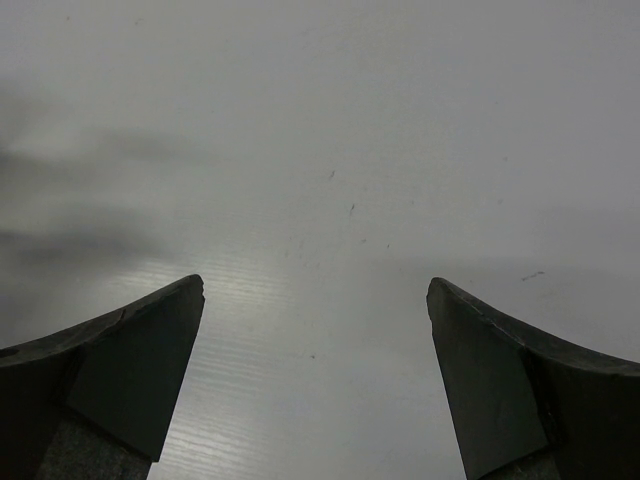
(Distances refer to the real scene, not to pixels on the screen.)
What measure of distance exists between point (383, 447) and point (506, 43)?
0.361 metres

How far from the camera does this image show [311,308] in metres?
0.307

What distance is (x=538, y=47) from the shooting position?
35.5 cm

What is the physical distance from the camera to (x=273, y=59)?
379 millimetres

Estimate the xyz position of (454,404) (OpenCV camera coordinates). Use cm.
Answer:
(3.8, 5.0, 11.8)

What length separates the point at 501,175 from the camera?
32.3 cm

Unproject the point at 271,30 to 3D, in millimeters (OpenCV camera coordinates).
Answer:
(-57, -207, 389)

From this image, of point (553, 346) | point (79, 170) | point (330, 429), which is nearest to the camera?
point (553, 346)

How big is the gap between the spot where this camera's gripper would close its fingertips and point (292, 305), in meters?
0.165

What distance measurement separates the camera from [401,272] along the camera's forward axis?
12.12 inches

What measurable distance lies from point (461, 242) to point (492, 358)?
231mm

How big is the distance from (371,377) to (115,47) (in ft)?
1.338

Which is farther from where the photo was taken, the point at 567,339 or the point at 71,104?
the point at 71,104

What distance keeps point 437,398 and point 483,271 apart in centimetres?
10.1

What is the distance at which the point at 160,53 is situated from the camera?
1.294 feet

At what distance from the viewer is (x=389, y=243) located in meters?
0.316

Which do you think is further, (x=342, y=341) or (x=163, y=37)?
(x=163, y=37)

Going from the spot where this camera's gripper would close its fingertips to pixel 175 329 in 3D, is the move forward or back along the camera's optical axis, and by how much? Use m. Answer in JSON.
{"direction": "back", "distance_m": 0.025}

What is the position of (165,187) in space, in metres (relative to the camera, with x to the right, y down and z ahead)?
(-0.145, -0.045, 0.350)

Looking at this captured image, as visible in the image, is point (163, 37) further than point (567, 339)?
Yes

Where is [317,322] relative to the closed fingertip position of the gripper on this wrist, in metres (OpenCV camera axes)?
(-0.003, 0.047, 0.154)

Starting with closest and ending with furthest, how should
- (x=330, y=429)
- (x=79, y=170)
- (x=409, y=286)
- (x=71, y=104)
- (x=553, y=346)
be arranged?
1. (x=553, y=346)
2. (x=330, y=429)
3. (x=409, y=286)
4. (x=79, y=170)
5. (x=71, y=104)

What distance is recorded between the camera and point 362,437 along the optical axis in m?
0.277

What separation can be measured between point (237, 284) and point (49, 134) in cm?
24.9

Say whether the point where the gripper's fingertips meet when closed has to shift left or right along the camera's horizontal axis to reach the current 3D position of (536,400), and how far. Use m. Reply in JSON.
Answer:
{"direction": "right", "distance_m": 0.044}

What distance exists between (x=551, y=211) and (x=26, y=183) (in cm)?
46.5

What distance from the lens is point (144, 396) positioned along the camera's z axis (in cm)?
10.4
